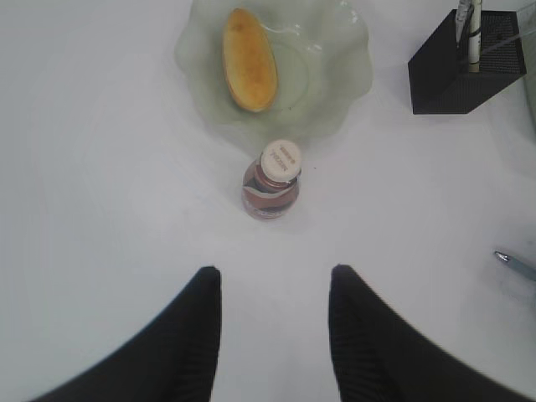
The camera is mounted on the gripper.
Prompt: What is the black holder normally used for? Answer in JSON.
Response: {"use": "holding pens or similar items"}

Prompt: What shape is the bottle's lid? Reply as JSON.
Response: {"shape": "round"}

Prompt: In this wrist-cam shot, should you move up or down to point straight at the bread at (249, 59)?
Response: up

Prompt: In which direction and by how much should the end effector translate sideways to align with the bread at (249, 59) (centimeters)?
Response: left by 2.5

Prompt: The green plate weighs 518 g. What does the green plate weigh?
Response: 518 g

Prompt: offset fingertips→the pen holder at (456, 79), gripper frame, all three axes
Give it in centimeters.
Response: right by 18.9, up by 2.2 and forward by 33.9

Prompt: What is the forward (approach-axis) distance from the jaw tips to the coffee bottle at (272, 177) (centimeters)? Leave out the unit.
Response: 20.2

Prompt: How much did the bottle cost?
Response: Can't tell from the photo.

